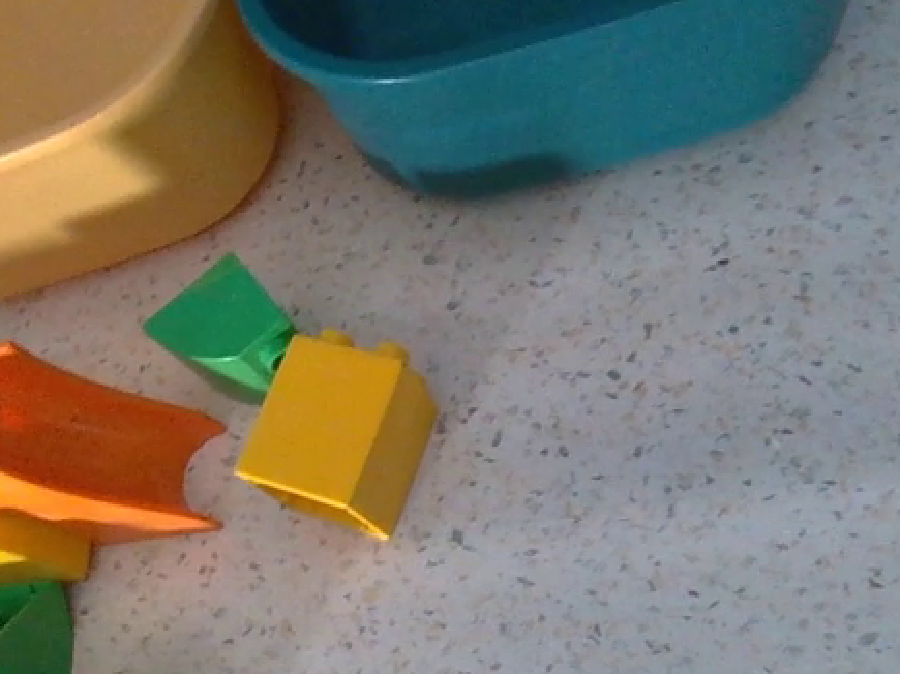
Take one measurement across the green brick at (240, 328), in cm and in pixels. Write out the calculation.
Real size ≈ 2.7 cm
Edge pixels: (196, 367), (274, 299)
Apparent size = sqrt((274 - 196)^2 + (367 - 299)^2) = 103 px
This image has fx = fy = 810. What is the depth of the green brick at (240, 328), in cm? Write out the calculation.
Depth = focal length * real size / apparent size = 810 * 2.7 / 103 = 21.2 cm
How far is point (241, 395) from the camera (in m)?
0.230
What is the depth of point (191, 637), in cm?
21.7
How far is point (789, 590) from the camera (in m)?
0.188
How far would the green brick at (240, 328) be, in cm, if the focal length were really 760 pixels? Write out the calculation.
Depth = focal length * real size / apparent size = 760 * 2.7 / 103 = 19.9 cm
